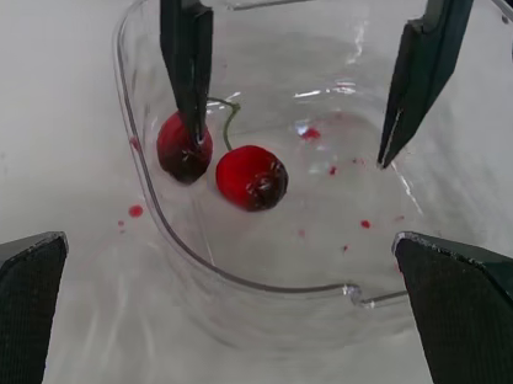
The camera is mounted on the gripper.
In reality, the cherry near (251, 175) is 1.4 inches wide.
